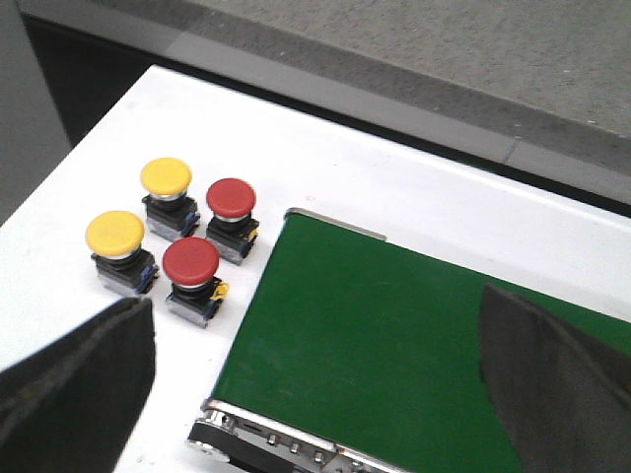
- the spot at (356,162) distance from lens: 20.1 inches
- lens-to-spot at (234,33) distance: 19.7 inches
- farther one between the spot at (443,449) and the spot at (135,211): the spot at (135,211)
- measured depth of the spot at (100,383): 3.0 inches
